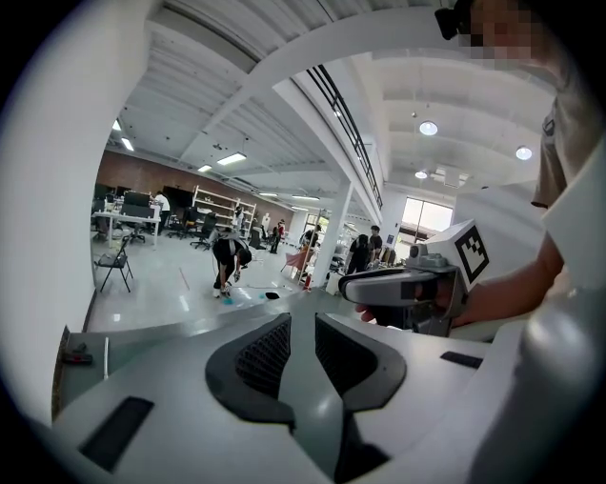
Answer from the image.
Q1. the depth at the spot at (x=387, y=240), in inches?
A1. 267.2 in.

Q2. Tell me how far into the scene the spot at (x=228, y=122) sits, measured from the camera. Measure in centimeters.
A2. 195.4 cm.

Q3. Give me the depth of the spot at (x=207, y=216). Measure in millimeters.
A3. 4350 mm.

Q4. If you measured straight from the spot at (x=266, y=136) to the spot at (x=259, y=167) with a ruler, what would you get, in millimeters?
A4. 1856 mm.

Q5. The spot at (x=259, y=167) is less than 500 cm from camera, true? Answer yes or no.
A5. Yes.

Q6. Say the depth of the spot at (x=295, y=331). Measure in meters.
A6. 1.490 m.

